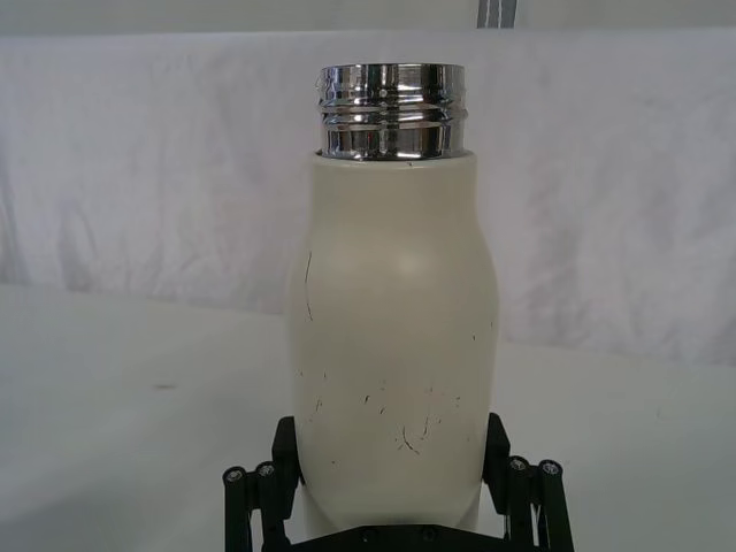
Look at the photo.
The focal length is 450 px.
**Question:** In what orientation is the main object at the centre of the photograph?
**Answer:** Upright.

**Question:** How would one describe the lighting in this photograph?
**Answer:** Soft and fairly even.

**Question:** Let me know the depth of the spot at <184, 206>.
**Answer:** 55.3 centimeters

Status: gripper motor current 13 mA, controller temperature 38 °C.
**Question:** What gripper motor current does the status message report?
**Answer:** 13 mA.

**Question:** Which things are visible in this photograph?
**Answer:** A cream bottle with a shiny metal neck, black gripper jaws, a white surface and a pale fabric backdrop are visible.

